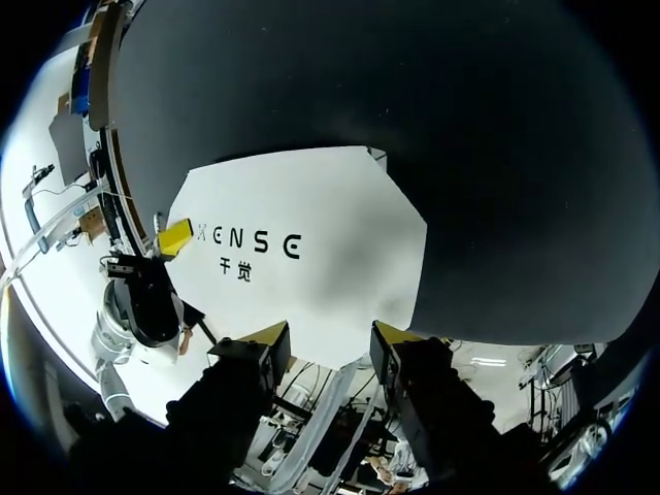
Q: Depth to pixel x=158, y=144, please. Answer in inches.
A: I'd estimate 9.9 in.
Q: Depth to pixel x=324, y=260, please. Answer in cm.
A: Looks like 13.8 cm.
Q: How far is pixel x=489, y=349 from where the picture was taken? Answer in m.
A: It's about 1.084 m away.
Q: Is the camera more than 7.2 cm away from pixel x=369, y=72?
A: yes
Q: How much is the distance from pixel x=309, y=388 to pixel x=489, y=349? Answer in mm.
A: My estimate is 2339 mm.
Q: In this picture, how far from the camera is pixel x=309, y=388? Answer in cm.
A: The depth is 252.0 cm.
